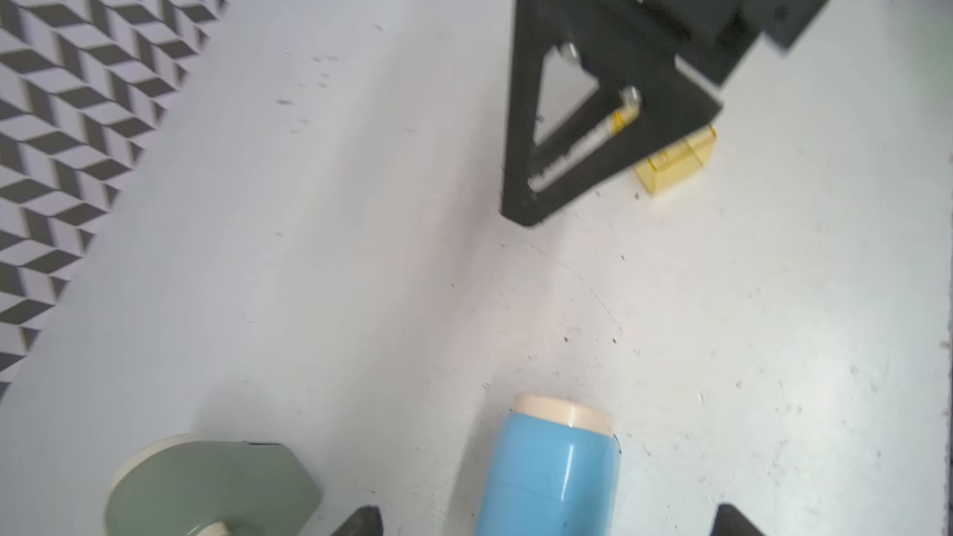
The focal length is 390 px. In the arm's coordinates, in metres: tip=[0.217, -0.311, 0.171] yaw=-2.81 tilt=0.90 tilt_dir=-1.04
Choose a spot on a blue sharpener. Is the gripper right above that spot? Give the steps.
Blue sharpener: at (547, 481)
Going straight down, the gripper lands at: (566, 501)
Gap right in the picture ≈ -0.006 m
Gap up in the picture ≈ 0.006 m
Picture right, in the arm's axes = (cos(yaw), sin(yaw)) = (cos(-2.81), sin(-2.81)) = (-0.946, -0.326)
Picture up, in the arm's axes = (-sin(yaw), cos(yaw)) = (0.326, -0.946)
Move = gap right × picture right + gap up × picture up = -0.006 × (-0.946, -0.326) + 0.006 × (0.326, -0.946) = (0.008, -0.004) m
New position = tip + move = (0.217, -0.311) + (0.008, -0.004) = (0.225, -0.315) m
Length of the move = √(0.008² + (-0.004)²) = 0.009 m
Lined up (within 0.02 m)? 0.009 < 0.02, so yes
